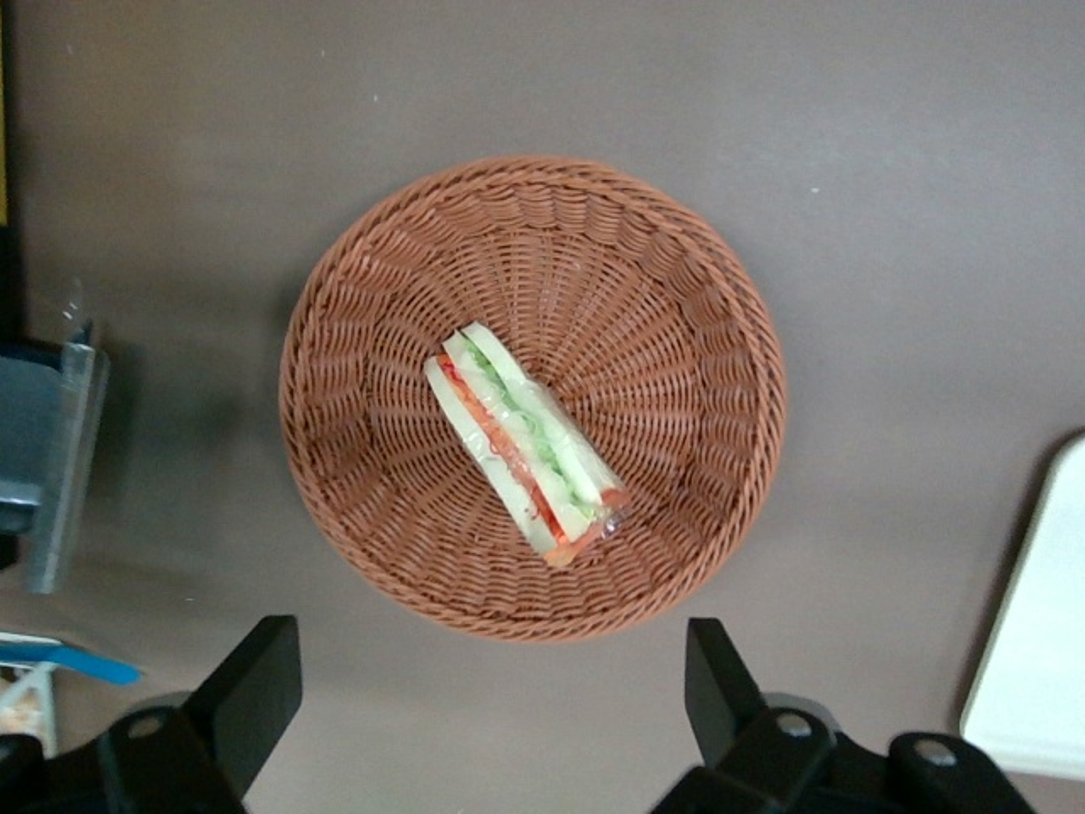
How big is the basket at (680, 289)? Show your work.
True span ≈ 29.2 cm
Opposite edges: (278, 400), (785, 400)
Apparent span = 785 − 278 = 507 px
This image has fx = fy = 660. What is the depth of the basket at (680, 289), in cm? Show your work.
Depth = focal length × true span ÷ apparent span = 660 × 29.2 ÷ 507 = 38.0 cm
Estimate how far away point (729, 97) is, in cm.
37.9
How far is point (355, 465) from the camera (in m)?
0.424
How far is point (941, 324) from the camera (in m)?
0.410
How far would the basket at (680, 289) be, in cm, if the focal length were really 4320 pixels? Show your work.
Depth = focal length × true span ÷ apparent span = 4320 × 29.2 ÷ 507 = 248.8 cm
